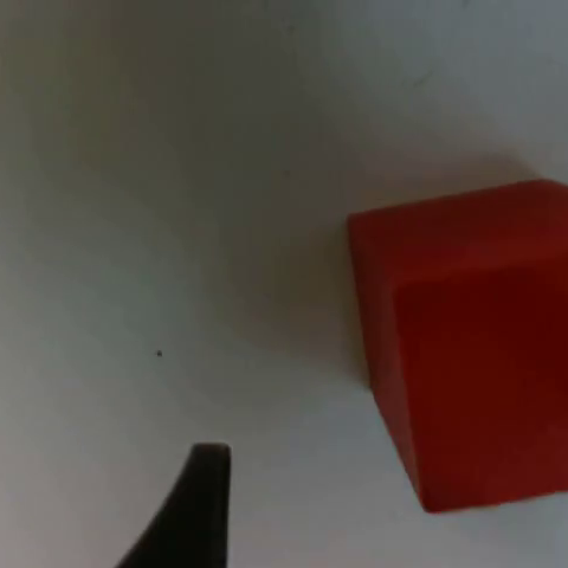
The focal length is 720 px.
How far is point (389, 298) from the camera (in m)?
0.139
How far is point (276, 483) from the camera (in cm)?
21.0
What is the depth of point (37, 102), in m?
0.176
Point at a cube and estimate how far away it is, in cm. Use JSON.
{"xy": [494, 343], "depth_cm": 13.8}
